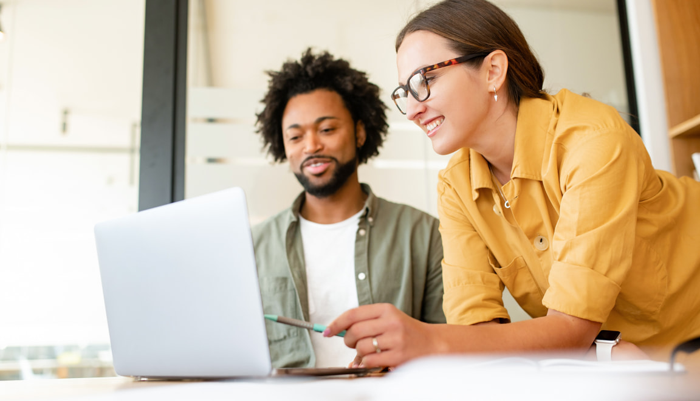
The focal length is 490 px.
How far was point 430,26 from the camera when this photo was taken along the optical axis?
1.21 metres

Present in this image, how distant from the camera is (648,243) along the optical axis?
3.63 feet

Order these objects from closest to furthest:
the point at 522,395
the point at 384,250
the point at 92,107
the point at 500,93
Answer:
the point at 522,395 → the point at 500,93 → the point at 384,250 → the point at 92,107

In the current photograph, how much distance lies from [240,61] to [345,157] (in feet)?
2.19

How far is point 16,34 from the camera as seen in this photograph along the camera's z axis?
83.1 inches

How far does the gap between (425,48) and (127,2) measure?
161cm

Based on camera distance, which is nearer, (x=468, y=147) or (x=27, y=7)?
(x=468, y=147)

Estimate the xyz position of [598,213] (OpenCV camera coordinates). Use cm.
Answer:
(47, 2, 94)

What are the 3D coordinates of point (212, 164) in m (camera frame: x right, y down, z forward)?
(-0.57, -0.15, 2.06)

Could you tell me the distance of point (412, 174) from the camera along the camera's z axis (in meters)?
2.11

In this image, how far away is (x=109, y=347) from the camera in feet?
6.41

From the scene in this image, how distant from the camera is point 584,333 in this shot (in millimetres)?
904

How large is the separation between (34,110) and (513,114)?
6.27ft

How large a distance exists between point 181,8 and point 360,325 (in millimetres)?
1845

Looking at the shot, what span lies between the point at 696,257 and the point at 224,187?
1.61 meters

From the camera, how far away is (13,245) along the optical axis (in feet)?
6.46

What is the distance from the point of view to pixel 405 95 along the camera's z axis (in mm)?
1229

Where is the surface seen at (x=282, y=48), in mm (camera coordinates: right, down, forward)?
(-297, -664, 2166)

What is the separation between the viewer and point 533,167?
1.13 m

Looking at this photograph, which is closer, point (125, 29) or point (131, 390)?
point (131, 390)

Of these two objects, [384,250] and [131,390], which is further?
[384,250]

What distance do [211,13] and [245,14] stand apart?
5.8 inches

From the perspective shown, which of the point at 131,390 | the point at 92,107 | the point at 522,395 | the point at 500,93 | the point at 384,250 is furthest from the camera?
the point at 92,107
